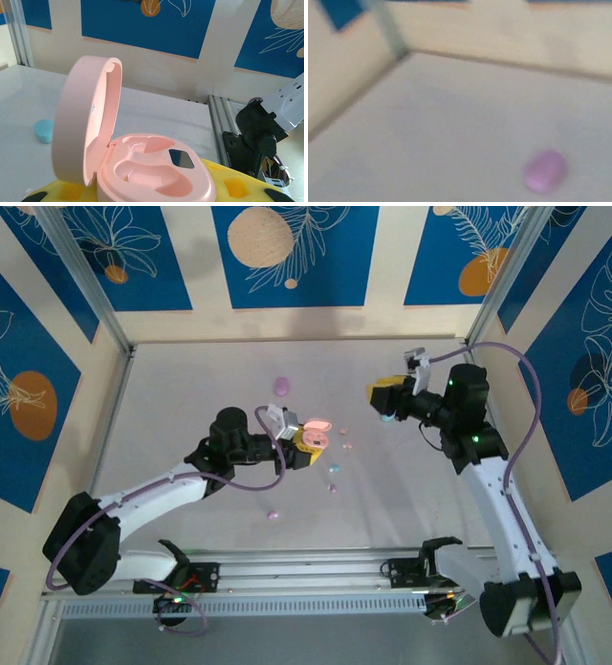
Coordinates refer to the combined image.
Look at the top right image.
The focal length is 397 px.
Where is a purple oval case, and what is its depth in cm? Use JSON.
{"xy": [545, 170], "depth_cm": 50.4}
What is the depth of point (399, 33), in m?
0.969
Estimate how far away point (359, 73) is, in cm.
95.7
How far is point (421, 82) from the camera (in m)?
0.840
